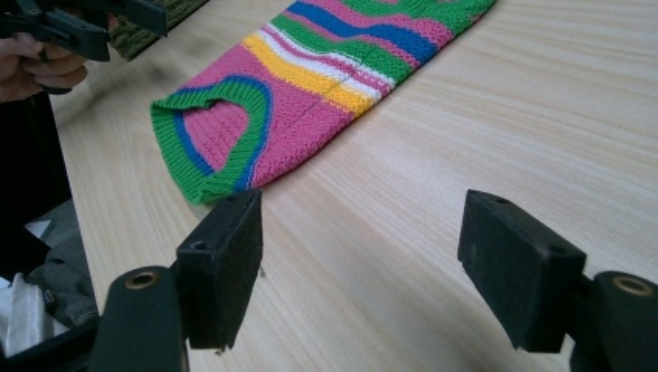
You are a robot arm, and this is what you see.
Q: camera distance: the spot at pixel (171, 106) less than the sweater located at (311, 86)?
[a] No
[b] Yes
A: [a]
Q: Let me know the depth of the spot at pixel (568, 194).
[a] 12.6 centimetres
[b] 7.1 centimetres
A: [a]
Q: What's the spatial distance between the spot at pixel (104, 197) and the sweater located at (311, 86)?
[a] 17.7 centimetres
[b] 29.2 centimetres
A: [a]
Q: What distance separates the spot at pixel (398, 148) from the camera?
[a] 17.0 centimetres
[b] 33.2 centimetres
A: [a]
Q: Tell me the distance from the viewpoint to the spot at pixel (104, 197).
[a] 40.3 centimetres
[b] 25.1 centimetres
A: [b]
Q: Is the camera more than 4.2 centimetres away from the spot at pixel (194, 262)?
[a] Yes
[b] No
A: [a]
